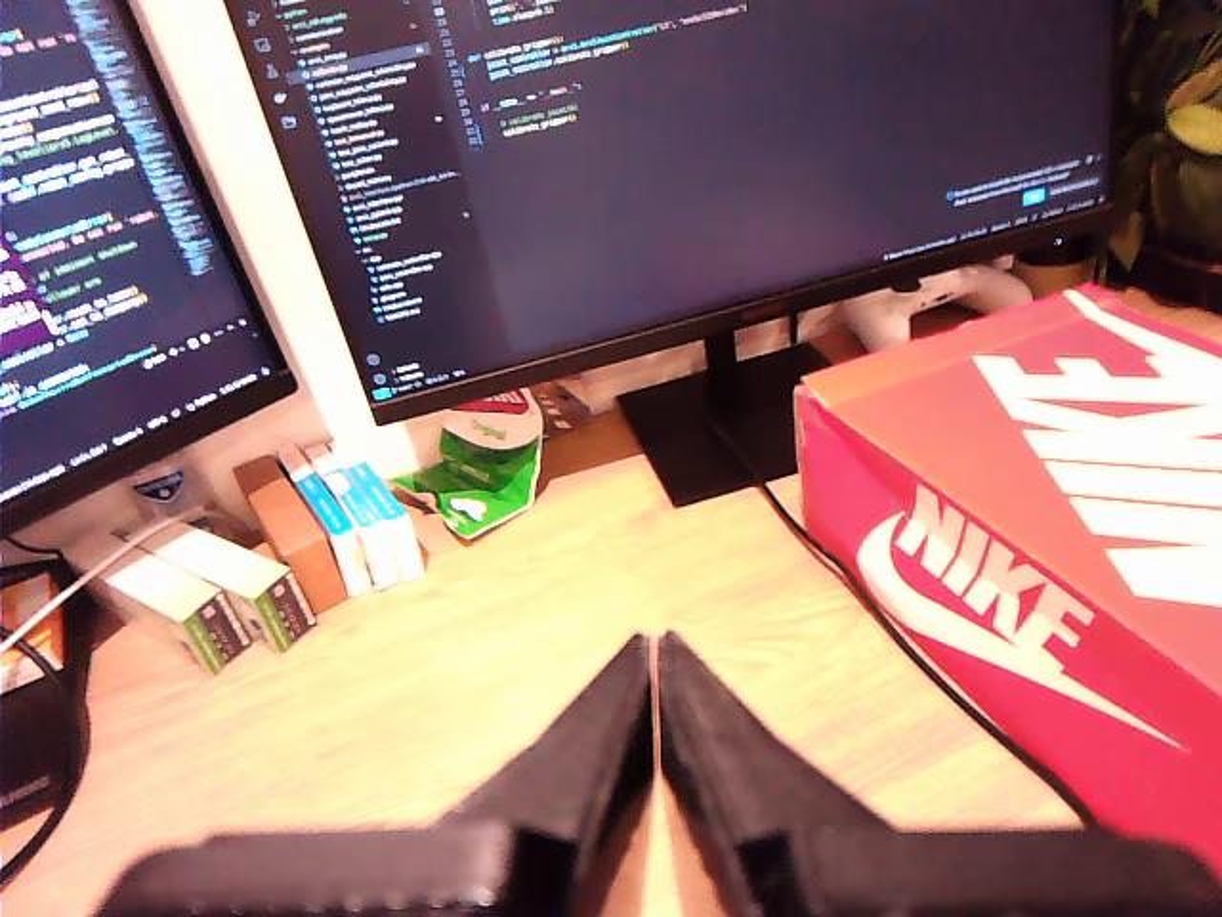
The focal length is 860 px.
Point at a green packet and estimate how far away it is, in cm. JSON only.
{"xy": [482, 482], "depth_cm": 67.4}
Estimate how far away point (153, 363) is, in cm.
53.3
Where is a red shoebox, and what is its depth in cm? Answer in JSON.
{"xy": [1012, 472], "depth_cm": 41.6}
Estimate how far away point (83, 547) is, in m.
0.629
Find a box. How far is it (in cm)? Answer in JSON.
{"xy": [291, 526], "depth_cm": 58.9}
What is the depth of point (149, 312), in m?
0.524
